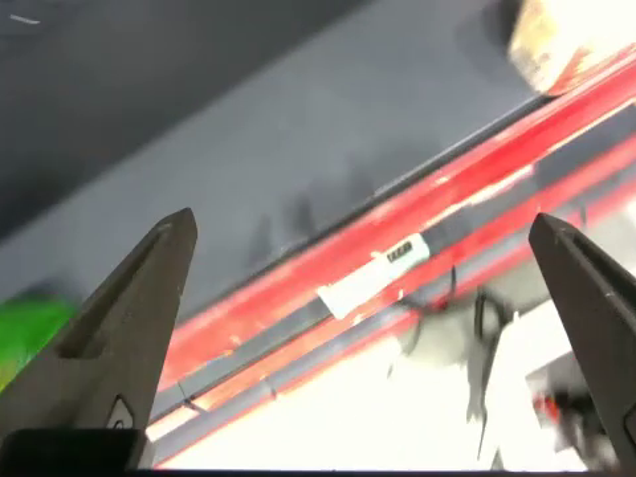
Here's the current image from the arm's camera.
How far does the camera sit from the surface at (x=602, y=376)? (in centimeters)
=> 9.4 cm
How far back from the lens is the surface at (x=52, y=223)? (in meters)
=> 0.355 m
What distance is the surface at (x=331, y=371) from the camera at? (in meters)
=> 1.182 m
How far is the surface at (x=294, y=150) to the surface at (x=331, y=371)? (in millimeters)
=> 963 mm
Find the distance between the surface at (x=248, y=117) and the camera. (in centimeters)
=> 33.9 cm
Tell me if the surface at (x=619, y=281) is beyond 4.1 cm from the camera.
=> yes
